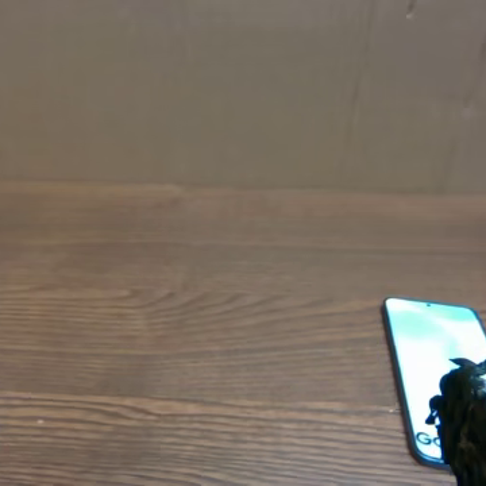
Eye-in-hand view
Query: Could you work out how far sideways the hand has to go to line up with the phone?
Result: right: 188 mm
